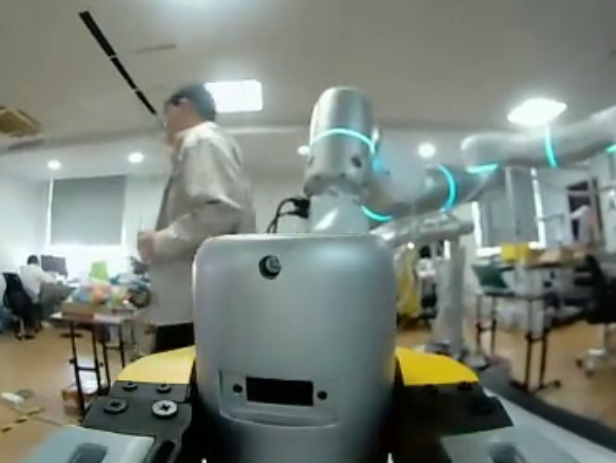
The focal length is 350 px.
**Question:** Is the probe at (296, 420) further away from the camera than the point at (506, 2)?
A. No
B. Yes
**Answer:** A.

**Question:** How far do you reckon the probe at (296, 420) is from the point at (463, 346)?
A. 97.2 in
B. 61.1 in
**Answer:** A.

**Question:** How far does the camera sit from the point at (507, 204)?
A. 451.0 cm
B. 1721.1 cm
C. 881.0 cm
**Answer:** A.

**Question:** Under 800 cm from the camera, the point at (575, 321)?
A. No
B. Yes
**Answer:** B.

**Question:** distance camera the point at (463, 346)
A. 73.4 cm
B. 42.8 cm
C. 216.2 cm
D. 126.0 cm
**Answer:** C.

